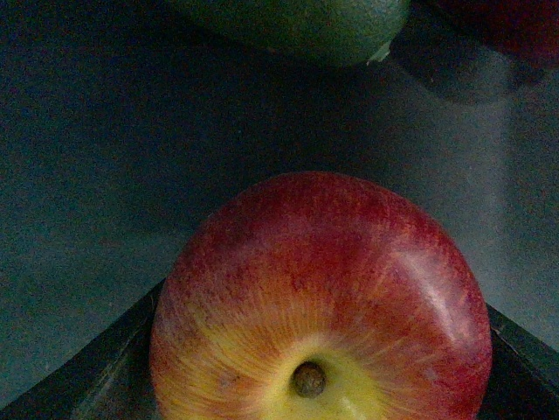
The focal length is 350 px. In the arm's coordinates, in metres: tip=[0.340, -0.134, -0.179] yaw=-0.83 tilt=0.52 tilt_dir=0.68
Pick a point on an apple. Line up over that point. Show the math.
Apple: at (322, 297)
Where the gripper would land: (307, 292)
Gap right in the picture ≈ -0.002 m
Gap up in the picture ≈ 0.008 m
Picture right, in the arm's axes = (cos(yaw), sin(yaw)) = (cos(-0.83), sin(-0.83)) = (0.675, -0.738)
Picture up, in the arm's axes = (-sin(yaw), cos(yaw)) = (0.738, 0.675)
Move = gap right × picture right + gap up × picture up = -0.002 × (0.675, -0.738) + 0.008 × (0.738, 0.675) = (0.005, 0.007) m
Target = tip + move = (0.340, -0.134) + (0.005, 0.007) = (0.345, -0.127) m
Length of the move = √(0.005² + 0.007²) = 0.009 m
Lined up already (within 0.02 m)? 0.009 < 0.02, so yes
